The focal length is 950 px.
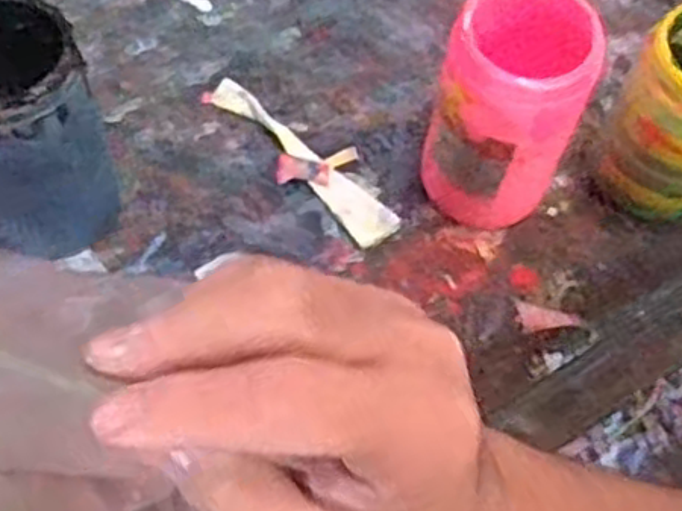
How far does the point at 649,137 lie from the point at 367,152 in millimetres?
212

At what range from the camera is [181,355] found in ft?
0.82

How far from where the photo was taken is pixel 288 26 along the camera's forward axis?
803mm

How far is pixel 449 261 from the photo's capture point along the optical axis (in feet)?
2.29

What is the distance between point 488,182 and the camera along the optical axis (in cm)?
65.8

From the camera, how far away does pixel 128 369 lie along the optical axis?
253mm

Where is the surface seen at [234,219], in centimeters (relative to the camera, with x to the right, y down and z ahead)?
(-7.9, -2.7, 70.7)

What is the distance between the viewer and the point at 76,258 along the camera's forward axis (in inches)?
26.72

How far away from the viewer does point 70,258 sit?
67.6 cm

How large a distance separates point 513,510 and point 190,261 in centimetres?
42.4

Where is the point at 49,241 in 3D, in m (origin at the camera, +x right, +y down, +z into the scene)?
(-0.204, -0.010, 0.668)

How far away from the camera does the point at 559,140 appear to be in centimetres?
62.9

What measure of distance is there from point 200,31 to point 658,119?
1.253ft

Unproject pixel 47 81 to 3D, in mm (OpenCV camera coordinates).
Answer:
(-169, -101, 549)

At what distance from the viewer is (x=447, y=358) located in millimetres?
261

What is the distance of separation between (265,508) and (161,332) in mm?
56
